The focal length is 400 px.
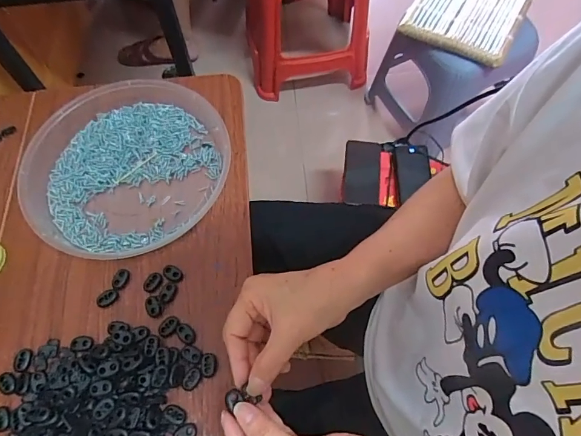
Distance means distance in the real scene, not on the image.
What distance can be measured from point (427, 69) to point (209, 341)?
791mm

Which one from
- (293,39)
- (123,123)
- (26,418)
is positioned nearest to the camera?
(26,418)

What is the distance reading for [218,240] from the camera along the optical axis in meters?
0.442

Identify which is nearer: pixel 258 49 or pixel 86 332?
pixel 86 332

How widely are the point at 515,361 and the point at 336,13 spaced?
1338mm

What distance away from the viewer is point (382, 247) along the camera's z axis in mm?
354

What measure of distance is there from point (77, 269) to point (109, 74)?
1.175 m

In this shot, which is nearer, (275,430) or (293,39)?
(275,430)

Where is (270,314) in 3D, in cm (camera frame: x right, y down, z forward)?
(-1.6, 7.5, 31.2)

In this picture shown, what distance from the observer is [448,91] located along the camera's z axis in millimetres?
914

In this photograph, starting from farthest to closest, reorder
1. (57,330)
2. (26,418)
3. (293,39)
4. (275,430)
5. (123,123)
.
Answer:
(293,39) → (123,123) → (57,330) → (26,418) → (275,430)

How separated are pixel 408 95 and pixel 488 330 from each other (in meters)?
1.033

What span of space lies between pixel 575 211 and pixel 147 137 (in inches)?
17.39

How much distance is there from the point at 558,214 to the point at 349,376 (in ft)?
1.249

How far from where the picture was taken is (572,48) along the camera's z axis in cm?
24.4

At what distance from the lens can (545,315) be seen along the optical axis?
9.26 inches

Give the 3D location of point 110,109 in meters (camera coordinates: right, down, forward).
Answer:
(-0.233, -0.140, 0.511)

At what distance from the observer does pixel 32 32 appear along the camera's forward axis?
1194mm

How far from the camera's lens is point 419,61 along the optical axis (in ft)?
2.951

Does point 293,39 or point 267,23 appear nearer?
point 267,23

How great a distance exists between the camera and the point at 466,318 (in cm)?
29.2

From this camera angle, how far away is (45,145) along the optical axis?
47.6 centimetres

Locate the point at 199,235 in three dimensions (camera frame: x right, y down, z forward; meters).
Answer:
(-0.103, 0.019, 0.447)
